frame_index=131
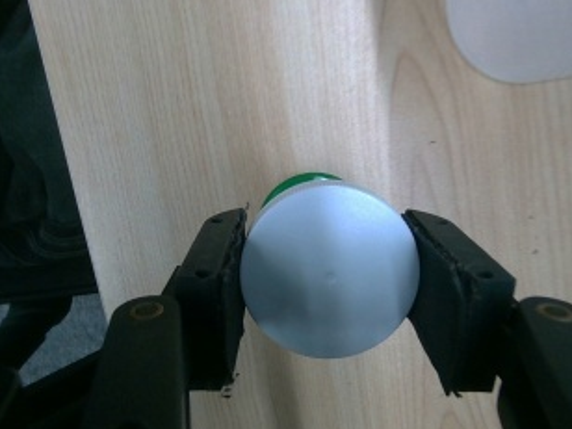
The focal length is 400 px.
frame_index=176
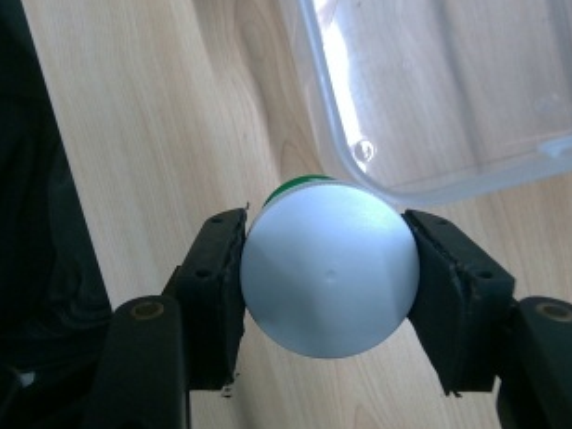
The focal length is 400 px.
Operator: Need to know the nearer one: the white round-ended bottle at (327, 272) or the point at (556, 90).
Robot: The white round-ended bottle at (327, 272)
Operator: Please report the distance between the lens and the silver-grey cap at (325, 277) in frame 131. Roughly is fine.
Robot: 9cm
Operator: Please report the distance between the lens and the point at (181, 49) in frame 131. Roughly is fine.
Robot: 15cm
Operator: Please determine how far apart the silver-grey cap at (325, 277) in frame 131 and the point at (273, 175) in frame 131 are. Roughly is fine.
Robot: 8cm
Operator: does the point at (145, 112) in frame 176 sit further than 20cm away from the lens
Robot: Yes
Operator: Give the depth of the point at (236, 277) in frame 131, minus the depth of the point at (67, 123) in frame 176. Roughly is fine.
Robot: -16cm
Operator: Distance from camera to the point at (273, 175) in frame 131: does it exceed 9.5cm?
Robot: Yes
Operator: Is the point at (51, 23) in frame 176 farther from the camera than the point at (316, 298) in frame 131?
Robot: Yes
